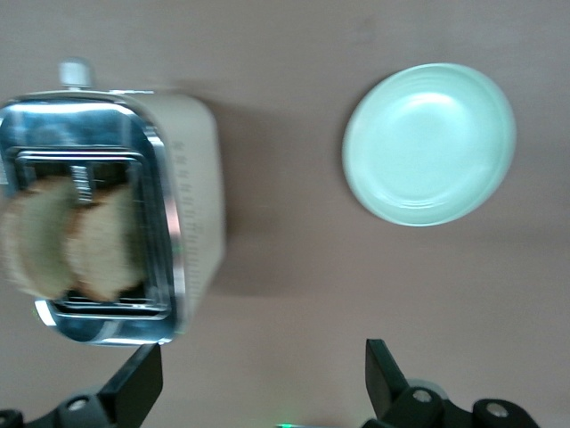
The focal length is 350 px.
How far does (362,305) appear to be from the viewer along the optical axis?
1.737 ft

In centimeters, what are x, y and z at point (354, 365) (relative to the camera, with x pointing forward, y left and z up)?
(56.9, -11.1, -24.4)

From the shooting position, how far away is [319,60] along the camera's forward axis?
41.6 cm

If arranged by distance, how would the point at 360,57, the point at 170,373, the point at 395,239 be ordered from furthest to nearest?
the point at 170,373, the point at 395,239, the point at 360,57

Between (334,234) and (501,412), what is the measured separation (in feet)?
1.312

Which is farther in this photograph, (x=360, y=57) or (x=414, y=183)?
(x=414, y=183)

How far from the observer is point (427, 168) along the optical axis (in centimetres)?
44.5

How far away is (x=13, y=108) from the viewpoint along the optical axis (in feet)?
0.905

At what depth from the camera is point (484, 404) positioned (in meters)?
0.099

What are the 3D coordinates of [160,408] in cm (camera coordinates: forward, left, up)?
(62.8, 23.3, -35.0)

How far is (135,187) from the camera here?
29.6 centimetres

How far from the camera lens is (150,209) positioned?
0.985 feet

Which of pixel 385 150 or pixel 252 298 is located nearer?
pixel 385 150

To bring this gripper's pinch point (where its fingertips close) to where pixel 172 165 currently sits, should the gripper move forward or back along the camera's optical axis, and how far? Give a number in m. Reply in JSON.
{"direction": "forward", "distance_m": 0.135}

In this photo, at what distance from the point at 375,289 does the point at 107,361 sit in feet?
1.560

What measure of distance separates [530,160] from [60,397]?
2.824 ft

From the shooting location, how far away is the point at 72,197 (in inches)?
11.95

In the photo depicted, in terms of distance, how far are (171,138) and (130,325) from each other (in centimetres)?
19.0

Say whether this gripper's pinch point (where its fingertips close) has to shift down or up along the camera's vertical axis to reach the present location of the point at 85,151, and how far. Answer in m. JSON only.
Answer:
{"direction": "up", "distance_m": 0.117}

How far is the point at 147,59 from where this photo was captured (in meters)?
0.425

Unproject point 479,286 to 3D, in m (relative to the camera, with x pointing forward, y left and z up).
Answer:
(0.507, -0.284, -0.102)

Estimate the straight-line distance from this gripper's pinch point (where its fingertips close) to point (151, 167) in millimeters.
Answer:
191

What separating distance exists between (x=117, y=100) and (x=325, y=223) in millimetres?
303

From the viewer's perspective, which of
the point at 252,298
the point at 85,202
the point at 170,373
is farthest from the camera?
the point at 170,373

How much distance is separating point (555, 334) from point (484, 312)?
0.391 ft

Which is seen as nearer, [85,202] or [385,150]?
[85,202]

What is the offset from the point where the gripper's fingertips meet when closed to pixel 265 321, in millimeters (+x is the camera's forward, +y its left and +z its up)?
(385, 25, -102)
